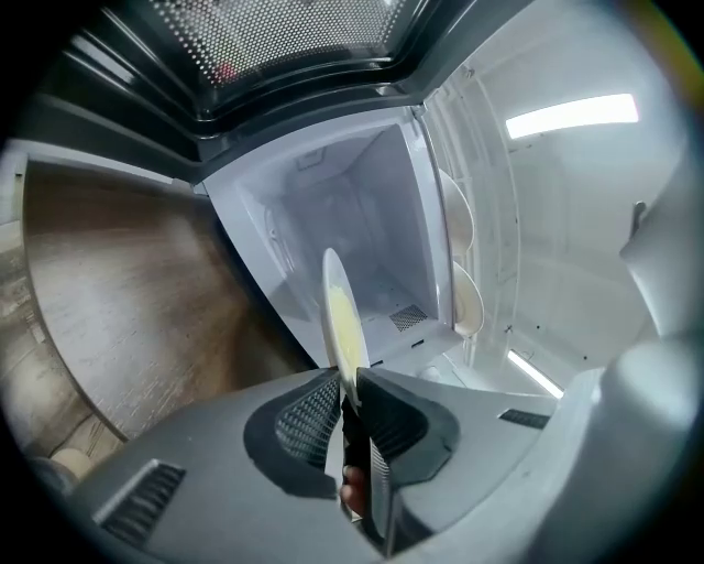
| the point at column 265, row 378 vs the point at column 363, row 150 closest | point at column 265, row 378 |
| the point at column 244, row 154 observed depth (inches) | 4.2 |
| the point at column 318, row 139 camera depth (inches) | 4.9 |
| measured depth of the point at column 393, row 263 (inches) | 14.8 |
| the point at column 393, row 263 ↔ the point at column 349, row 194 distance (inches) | 7.8 |
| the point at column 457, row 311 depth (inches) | 9.6 |
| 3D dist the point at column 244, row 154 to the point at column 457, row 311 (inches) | 13.2 |
